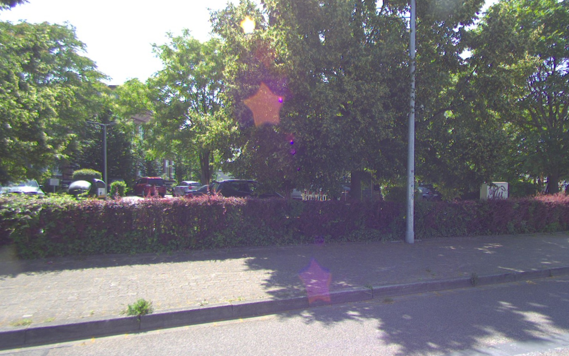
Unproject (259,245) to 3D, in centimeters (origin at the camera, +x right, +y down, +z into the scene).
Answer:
(-52, 135, 760)

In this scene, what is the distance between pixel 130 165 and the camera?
125 ft

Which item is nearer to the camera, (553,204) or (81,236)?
(81,236)

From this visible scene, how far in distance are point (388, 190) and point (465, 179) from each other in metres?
5.80

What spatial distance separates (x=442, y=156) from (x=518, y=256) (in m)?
3.69

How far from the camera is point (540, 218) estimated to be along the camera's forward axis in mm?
11425

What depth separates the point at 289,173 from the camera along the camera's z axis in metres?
9.45

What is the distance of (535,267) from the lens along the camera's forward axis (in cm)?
647

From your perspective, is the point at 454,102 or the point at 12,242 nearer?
the point at 12,242

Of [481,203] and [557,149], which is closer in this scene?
[481,203]

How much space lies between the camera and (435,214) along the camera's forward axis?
31.5ft

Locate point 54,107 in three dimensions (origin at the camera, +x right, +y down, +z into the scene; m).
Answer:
(-6.30, -1.85, 10.41)

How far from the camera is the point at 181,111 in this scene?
69.7 feet

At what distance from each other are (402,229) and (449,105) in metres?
4.66

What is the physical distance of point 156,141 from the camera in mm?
19564

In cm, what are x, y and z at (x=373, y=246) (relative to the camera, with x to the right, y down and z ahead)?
(197, 145, 792)

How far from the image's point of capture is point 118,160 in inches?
1474

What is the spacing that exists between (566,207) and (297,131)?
10.3 metres

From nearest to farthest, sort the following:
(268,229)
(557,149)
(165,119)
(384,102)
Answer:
(268,229) → (384,102) → (557,149) → (165,119)

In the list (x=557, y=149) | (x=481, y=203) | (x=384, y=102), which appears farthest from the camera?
(x=557, y=149)

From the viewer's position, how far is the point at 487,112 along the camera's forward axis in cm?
1011

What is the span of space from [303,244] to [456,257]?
316 centimetres

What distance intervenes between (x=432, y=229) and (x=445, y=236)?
38 centimetres
